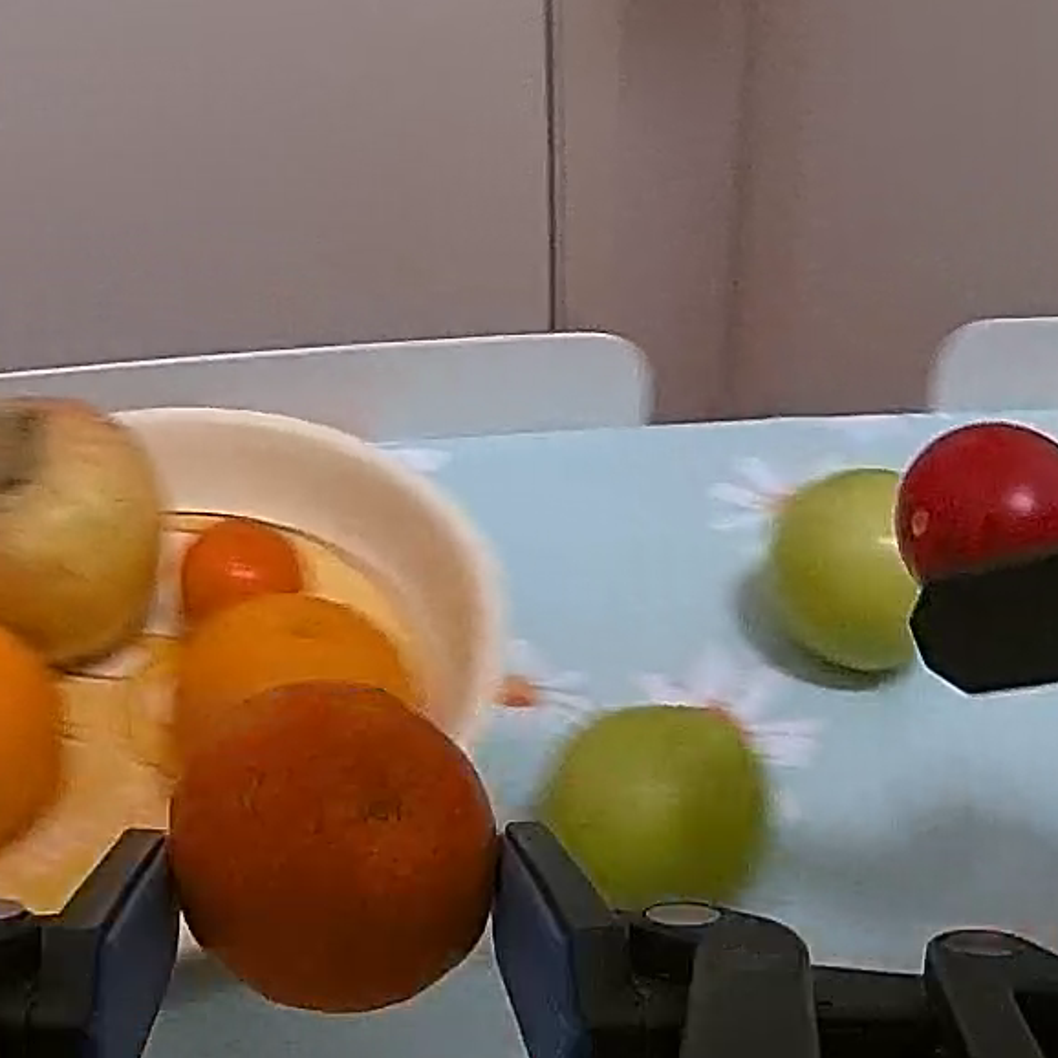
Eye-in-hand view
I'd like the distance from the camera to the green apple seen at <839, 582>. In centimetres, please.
33.1
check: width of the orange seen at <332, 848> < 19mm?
No
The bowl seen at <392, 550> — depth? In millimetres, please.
383
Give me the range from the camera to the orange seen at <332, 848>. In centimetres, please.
13.5
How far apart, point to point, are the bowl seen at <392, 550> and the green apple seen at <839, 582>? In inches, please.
4.9
